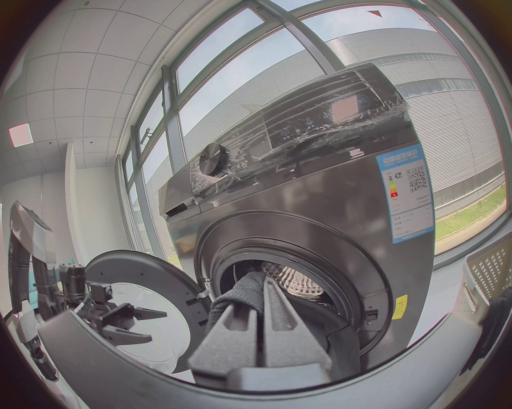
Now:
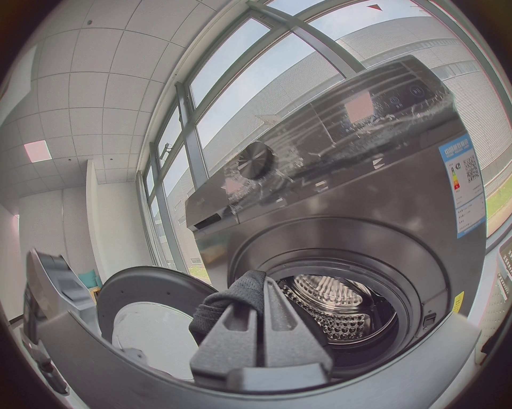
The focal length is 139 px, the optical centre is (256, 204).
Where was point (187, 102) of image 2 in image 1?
[172, 87]
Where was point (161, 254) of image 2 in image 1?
[139, 242]
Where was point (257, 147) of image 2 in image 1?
[213, 148]
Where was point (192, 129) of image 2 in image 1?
[175, 115]
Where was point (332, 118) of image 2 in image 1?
[276, 126]
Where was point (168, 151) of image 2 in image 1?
[149, 136]
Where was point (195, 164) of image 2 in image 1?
[174, 151]
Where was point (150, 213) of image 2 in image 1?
[128, 199]
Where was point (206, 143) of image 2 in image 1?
[188, 131]
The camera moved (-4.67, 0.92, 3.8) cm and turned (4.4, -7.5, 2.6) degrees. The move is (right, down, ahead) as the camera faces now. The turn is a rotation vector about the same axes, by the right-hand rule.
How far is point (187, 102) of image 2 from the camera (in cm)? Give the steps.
In image 1: (172, 87)
Lens distortion: too large to triangulate
Depth: about 147.7 cm
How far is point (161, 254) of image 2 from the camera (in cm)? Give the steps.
In image 1: (139, 242)
Lens distortion: too large to triangulate
Depth: about 271.9 cm
